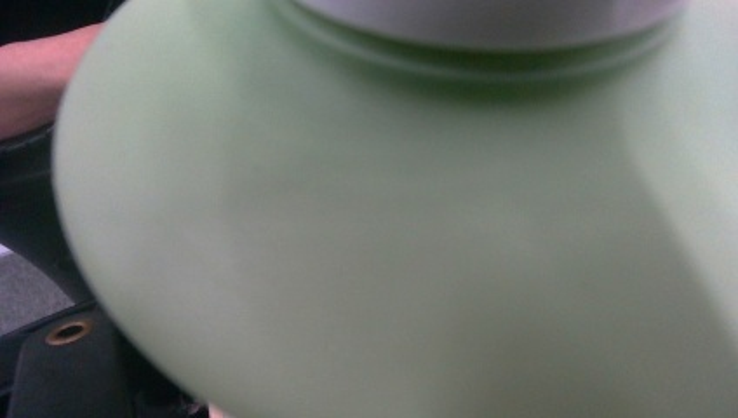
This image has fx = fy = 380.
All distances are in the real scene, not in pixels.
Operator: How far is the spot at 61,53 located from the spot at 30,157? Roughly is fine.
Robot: 85 millimeters
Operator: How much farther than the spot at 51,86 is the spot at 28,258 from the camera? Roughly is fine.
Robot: 126 millimeters
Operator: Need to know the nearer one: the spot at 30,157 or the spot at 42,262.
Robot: the spot at 30,157
